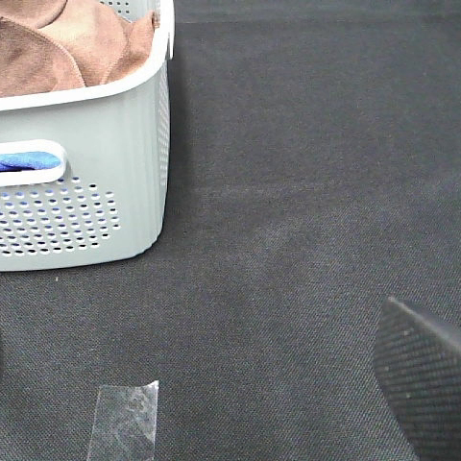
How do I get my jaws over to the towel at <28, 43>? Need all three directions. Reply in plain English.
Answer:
14.8 cm left, 5.9 cm up and 38.1 cm forward to get there.
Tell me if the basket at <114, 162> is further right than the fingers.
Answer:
nope
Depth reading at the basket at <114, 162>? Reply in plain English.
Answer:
Maybe 32.5 cm.
